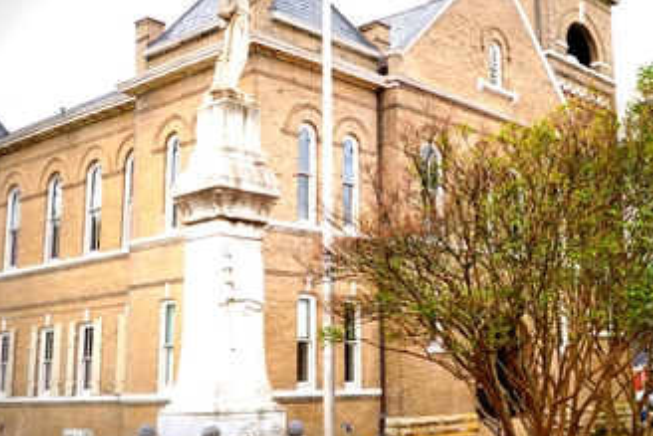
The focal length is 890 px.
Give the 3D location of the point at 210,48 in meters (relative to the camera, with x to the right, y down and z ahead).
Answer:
(-2.92, -4.32, 23.00)

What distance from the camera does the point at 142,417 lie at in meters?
23.9

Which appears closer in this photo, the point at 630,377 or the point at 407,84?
the point at 630,377

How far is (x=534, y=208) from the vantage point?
13.9 meters

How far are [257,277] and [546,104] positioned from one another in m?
22.9

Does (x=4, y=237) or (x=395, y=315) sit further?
(x=4, y=237)

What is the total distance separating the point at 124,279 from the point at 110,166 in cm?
385

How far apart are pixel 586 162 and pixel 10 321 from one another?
23.4m

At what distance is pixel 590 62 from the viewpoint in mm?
37303

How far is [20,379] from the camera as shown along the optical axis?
30.6 meters

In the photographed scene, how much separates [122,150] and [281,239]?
814 cm

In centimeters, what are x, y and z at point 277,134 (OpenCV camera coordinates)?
(-121, -214, 2283)

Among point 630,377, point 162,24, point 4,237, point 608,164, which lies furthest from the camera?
point 4,237

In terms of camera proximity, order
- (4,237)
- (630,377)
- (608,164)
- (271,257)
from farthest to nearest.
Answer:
(4,237), (271,257), (630,377), (608,164)

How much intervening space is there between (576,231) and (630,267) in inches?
46.3

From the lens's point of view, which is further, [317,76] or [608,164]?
[317,76]

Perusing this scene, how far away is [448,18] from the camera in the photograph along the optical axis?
89.7 ft

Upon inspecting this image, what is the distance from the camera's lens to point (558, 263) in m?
13.7

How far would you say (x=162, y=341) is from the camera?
78.7ft

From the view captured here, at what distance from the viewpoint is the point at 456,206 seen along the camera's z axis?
46.8ft

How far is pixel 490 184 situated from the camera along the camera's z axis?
14.4 m

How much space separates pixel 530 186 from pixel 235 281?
588 cm

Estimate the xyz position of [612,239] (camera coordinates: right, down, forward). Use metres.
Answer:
(4.56, 0.35, 13.74)
